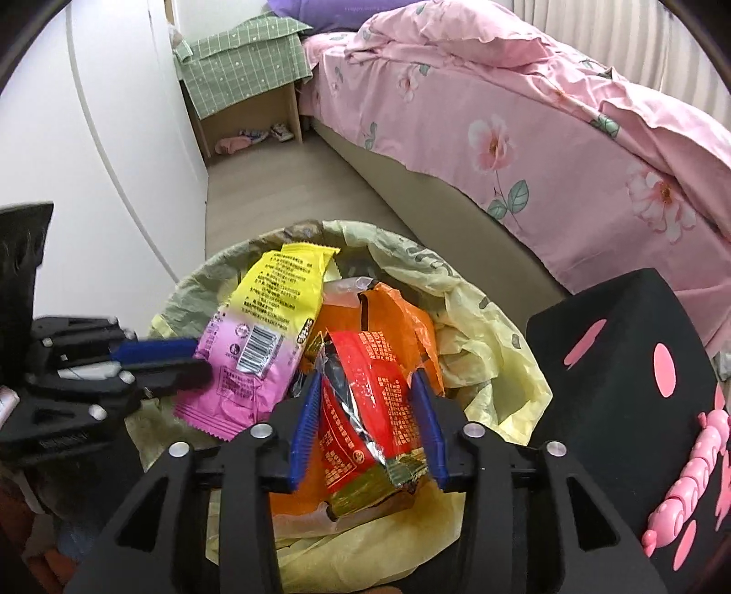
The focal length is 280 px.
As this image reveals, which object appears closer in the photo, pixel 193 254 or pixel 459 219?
pixel 459 219

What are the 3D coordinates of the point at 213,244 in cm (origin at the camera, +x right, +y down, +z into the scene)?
(-59.3, -24.3, 96.9)

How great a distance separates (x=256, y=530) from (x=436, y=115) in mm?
686

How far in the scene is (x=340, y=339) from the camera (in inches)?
4.68

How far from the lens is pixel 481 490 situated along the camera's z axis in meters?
0.052

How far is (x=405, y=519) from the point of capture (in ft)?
0.299

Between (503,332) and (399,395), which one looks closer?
(399,395)

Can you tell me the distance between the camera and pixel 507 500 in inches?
1.89

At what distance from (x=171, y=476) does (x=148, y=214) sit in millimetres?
691

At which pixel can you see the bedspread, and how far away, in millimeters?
(526,119), 320 millimeters

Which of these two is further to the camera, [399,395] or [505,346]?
[505,346]

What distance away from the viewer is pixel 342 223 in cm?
19.9

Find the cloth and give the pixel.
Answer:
(242,69)

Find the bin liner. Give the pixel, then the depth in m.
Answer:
(484, 329), 0.138 m

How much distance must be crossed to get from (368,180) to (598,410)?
1.060 metres

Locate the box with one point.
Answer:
(640, 366)

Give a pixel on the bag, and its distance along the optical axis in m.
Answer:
[389,315], 0.144 m

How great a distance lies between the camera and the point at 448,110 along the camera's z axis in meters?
0.467

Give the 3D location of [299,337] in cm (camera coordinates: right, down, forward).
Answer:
(-3.6, 1.6, 14.8)

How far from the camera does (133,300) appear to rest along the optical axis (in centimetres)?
37.8

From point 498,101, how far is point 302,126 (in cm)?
146.0

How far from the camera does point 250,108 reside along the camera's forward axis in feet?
4.342

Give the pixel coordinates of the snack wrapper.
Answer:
(265,338)
